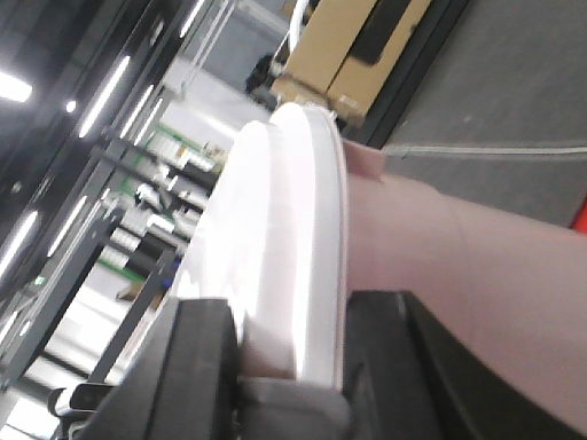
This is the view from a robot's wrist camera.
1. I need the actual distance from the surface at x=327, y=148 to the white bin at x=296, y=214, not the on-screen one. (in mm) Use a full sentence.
The distance from the surface at x=327, y=148 to the white bin at x=296, y=214 is 23 mm.
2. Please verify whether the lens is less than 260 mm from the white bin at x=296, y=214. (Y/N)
Y
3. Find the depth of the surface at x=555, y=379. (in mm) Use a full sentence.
The estimated depth of the surface at x=555, y=379 from the camera is 165 mm.
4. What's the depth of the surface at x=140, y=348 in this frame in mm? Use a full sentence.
The distance between the lens and the surface at x=140, y=348 is 95 mm.
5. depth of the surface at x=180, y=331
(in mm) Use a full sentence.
The range from the camera to the surface at x=180, y=331 is 95 mm.
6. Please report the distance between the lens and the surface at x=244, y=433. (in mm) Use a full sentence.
Relative to the camera, the surface at x=244, y=433 sits at a depth of 92 mm.
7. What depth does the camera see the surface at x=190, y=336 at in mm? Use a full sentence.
Looking through the camera, the surface at x=190, y=336 is about 94 mm away.
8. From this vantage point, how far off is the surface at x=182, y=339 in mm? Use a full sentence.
The range from the camera to the surface at x=182, y=339 is 93 mm.
